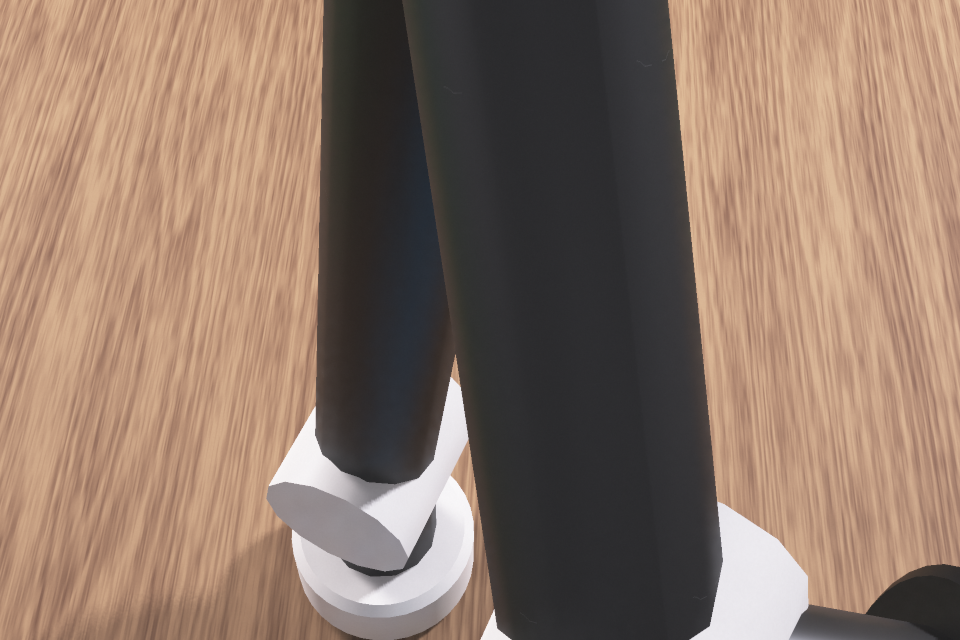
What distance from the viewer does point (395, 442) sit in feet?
1.466

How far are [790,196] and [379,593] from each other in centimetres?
32.1

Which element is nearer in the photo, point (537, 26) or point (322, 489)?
point (537, 26)

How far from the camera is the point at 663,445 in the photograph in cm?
23.2

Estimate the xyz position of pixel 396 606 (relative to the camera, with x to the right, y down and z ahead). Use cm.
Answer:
(-3.5, 11.8, 54.5)

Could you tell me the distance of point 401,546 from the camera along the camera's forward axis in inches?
18.92

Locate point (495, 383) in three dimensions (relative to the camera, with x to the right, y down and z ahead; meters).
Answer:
(0.003, 0.011, 0.232)

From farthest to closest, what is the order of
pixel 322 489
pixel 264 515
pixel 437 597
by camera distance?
pixel 264 515 > pixel 437 597 > pixel 322 489

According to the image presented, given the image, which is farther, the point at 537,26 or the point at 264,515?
the point at 264,515

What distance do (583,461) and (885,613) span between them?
0.378 ft

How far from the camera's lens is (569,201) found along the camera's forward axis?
0.710ft

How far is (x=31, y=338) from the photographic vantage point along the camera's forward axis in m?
0.654

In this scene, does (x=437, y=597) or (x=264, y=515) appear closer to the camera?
(x=437, y=597)

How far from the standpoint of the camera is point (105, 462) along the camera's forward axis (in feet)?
2.024

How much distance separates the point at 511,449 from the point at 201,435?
0.416 m

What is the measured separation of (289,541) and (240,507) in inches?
1.14

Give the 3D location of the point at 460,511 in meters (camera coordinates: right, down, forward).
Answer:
(-0.008, 0.082, 0.567)

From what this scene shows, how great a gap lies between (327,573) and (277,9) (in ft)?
1.234

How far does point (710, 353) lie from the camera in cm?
65.4

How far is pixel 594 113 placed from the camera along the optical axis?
0.214 m

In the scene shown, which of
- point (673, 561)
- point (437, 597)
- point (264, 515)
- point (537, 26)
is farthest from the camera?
point (264, 515)

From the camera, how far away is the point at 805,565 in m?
0.593

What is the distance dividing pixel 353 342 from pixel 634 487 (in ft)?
0.576
